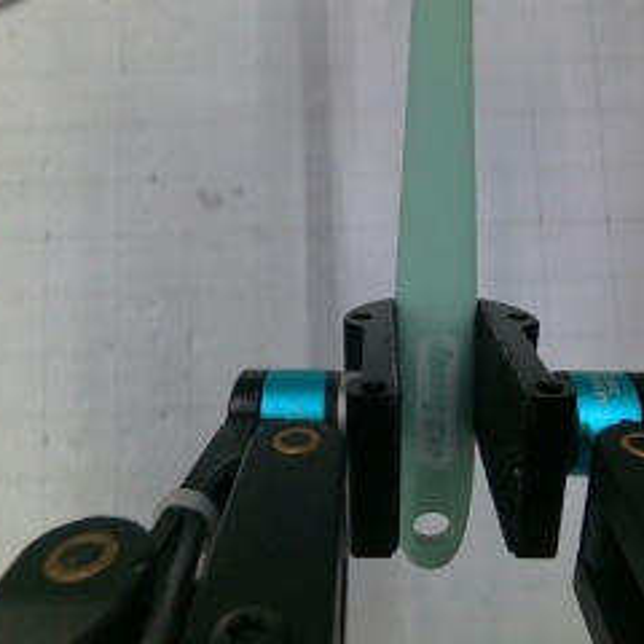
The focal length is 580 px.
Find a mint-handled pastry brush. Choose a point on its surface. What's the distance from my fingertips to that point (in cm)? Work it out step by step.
Where the fingertips would meet: pixel (428, 359), depth: about 11.4 cm
Mint-handled pastry brush: pixel (436, 291), depth: about 9.4 cm
Ahead = object depth - fingertip depth = 9.4 - 11.4 = -2.0 cm
Right of the fingertips: about 0.0 cm
Down from the fingertips: about -1.2 cm
Distance = sqrt(ahead^2 + right^2 + down^2) = sqrt((-2.0)^2 + 0.0^2 + (-1.2)^2) = 2.3 cm
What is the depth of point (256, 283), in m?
0.194
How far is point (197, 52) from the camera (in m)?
0.202
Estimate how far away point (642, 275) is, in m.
0.197
